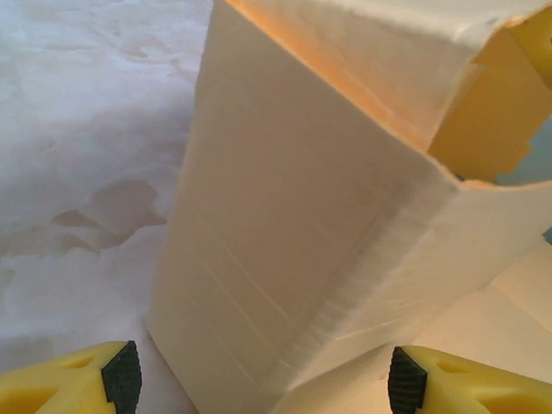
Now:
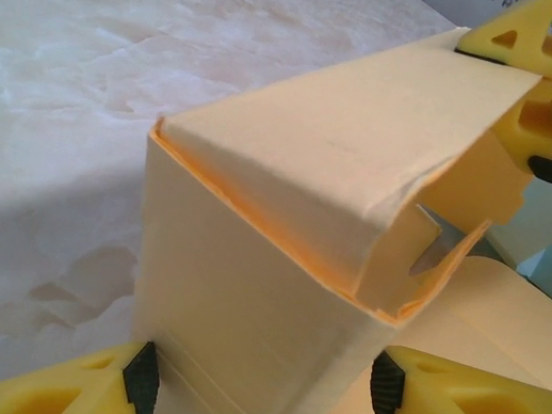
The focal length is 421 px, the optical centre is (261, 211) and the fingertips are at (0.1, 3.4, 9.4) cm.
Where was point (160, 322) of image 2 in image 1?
[205, 220]
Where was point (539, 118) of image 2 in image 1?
out of view
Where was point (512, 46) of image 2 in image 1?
out of view
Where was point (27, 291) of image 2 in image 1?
[52, 217]
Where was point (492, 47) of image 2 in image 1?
out of view
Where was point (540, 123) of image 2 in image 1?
out of view
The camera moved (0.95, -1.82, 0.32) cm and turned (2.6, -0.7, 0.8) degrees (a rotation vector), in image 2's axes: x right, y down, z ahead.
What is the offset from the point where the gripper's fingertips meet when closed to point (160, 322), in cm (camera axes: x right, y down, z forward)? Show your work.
Same point in image 1: (205, 220)
Lens distortion: small
Corrected for the turn = (205, 220) rotated by (-2.6, 0.7, -0.8) degrees = (210, 240)
Shift in y = 240 - 322 = -82 px
Pixels from centre = 240 - 211 = 29 px
Depth = (focal length · move down - pixels from centre · move ahead) / shift = (421 · (-1.82) - 29 · 0.32) / (-82) = (-766.22 - 9.28) / (-82) = -775.5 / (-82) = 9.5 cm
Right of the camera = (x - centre x) · depth / focal length = (160 - 261) · 9.5 / 421 = -2.3 cm
Down from the camera = (y - centre y) · depth / focal length = (322 - 211) · 9.5 / 421 = 2.5 cm
Offset = (right, down, depth) - fingertips = (-2.3, 2.5, 9.5) - (0.1, 3.4, 9.4) = (-2.4, -0.9, 0.1) cm
Between the fingers? maybe
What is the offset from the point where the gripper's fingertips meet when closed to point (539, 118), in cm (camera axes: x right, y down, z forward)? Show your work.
Same point in image 1: out of view, so can't triangulate
Estimated depth ≈ 11.5 cm
Right of the camera = (x - centre x) · depth / focal length = (539 - 261) · 11.5 / 421 = 7.6 cm
Down from the camera = (y - centre y) · depth / focal length = (118 - 211) · 11.5 / 421 = -2.5 cm
Offset = (right, down, depth) - fingertips = (7.6, -2.5, 11.5) - (0.1, 3.4, 9.4) = (7.5, -5.9, 2.1) cm
Between the fingers? no
